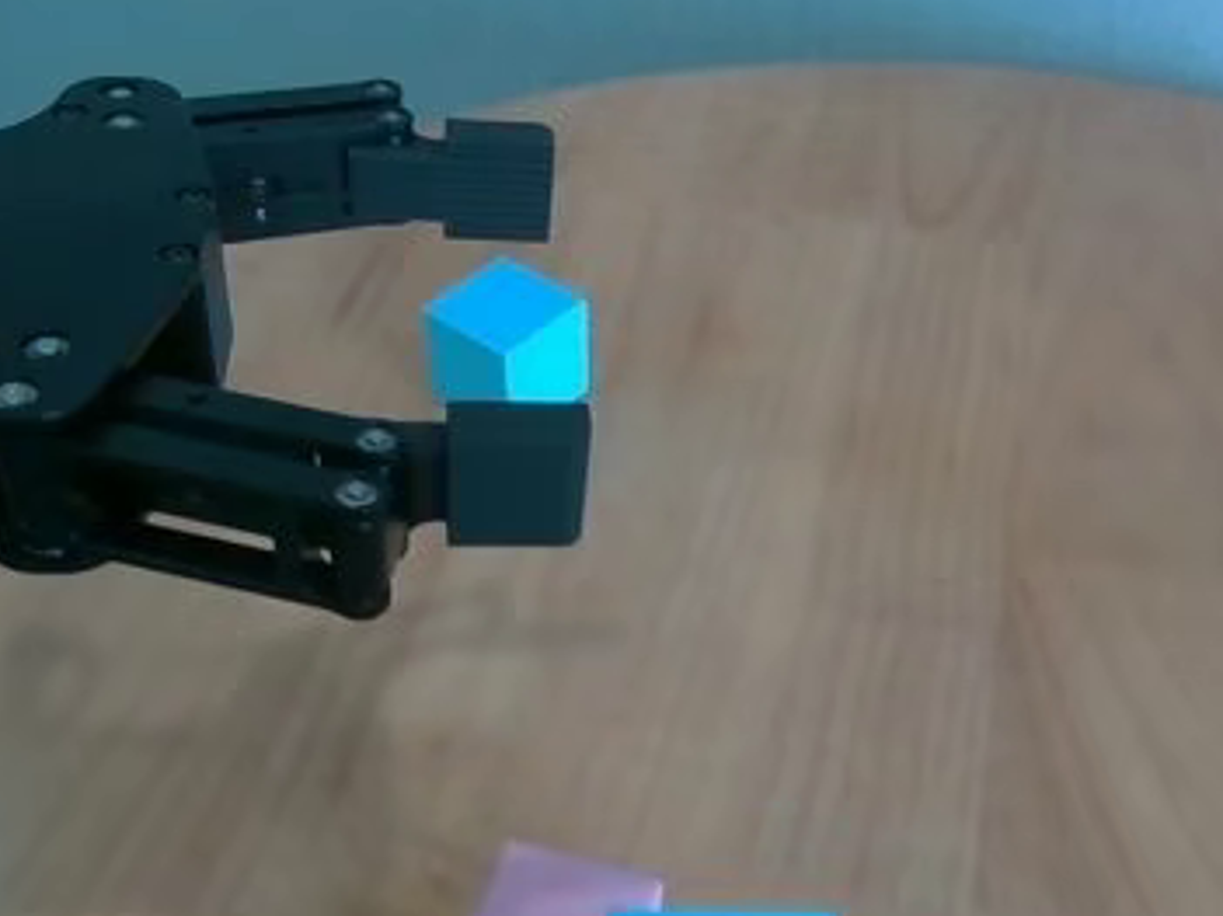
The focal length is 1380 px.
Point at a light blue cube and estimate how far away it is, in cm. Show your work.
Location: (506, 329)
Edges: (430, 330), (590, 330)
Apparent size = 590 − 430 = 160 px
Real size ≈ 4.1 cm
Depth = focal length × real size ÷ apparent size = 1380 × 4.1 ÷ 160 = 35.4 cm
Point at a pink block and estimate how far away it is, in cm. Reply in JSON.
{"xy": [545, 903], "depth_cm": 23.8}
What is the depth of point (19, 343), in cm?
16.6
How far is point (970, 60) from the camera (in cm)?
56.2
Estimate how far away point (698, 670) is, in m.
0.313
